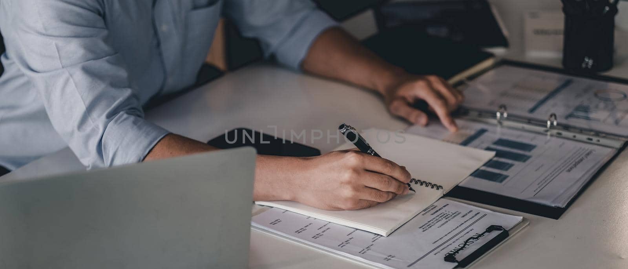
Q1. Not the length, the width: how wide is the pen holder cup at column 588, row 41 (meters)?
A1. Approximately 0.07 m.

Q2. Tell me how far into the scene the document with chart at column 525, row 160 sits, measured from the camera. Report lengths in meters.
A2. Approximately 1.23 m.

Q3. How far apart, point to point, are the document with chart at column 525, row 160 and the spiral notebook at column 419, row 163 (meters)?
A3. Approximately 0.13 m.

